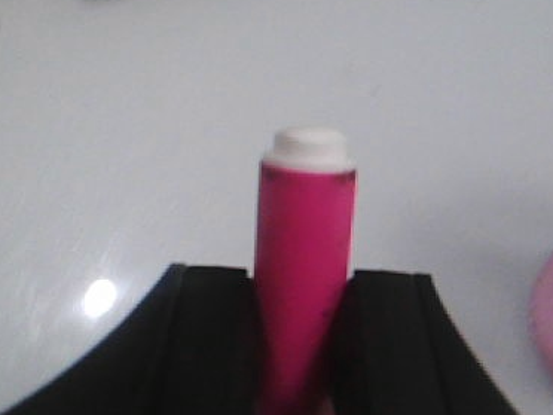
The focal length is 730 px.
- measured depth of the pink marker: 0.109 metres
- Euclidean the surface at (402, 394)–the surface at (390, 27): 0.325 metres
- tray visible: No
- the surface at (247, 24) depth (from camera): 0.393 metres
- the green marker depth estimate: Not in the image
